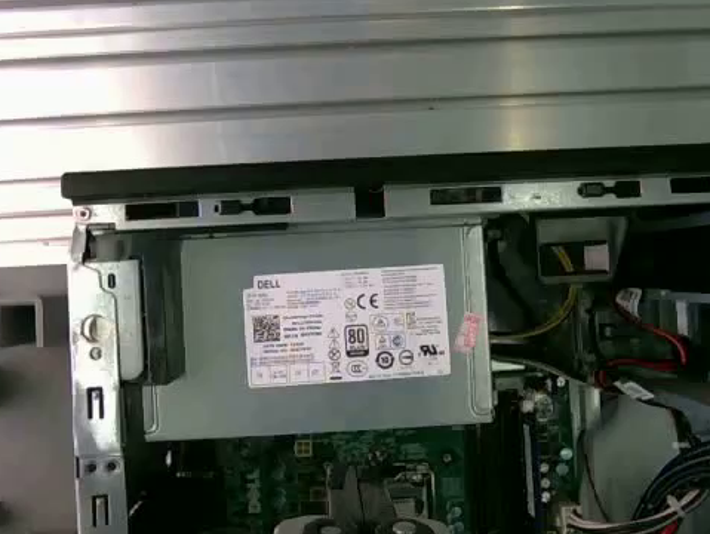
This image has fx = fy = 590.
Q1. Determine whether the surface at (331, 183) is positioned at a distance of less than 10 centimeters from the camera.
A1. nope

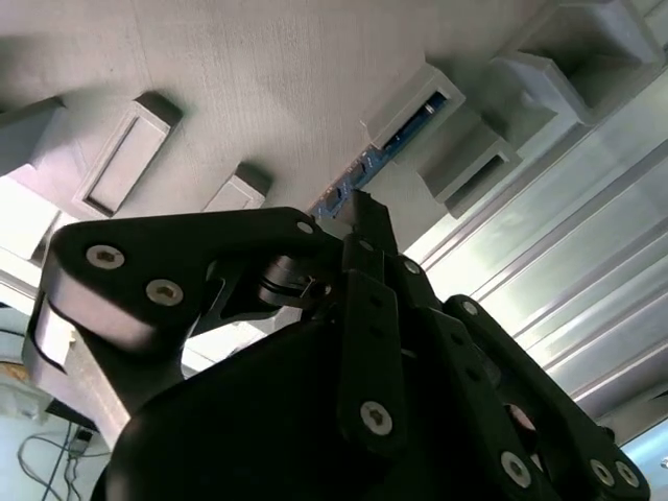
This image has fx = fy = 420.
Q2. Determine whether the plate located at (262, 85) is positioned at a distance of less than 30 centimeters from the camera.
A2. yep

